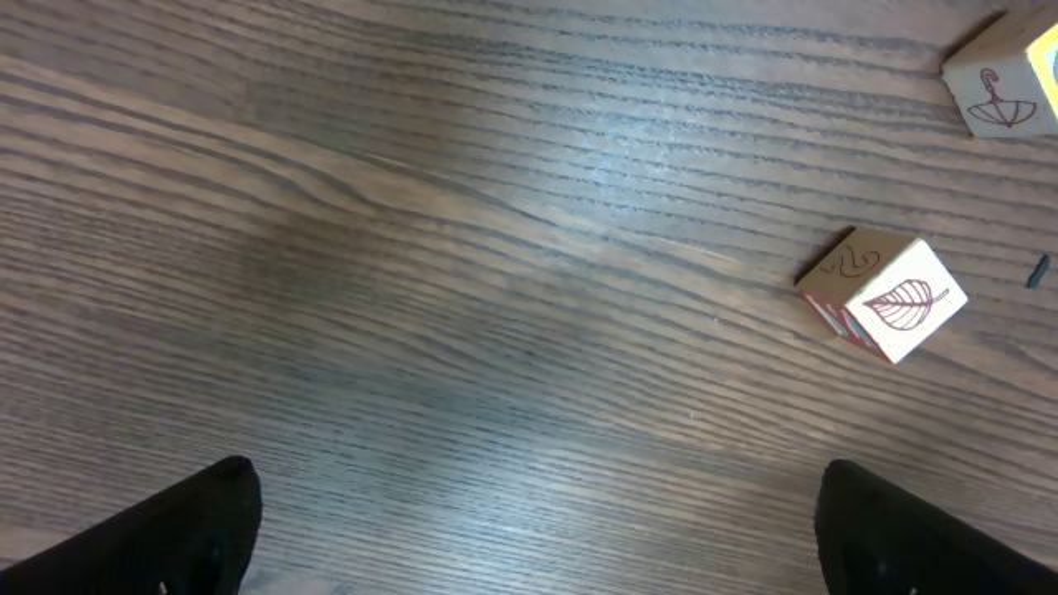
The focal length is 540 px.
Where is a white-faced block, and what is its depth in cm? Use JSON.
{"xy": [883, 291], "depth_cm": 16.4}
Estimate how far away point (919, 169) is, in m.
0.188
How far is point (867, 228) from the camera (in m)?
0.184
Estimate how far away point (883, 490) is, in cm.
7.8
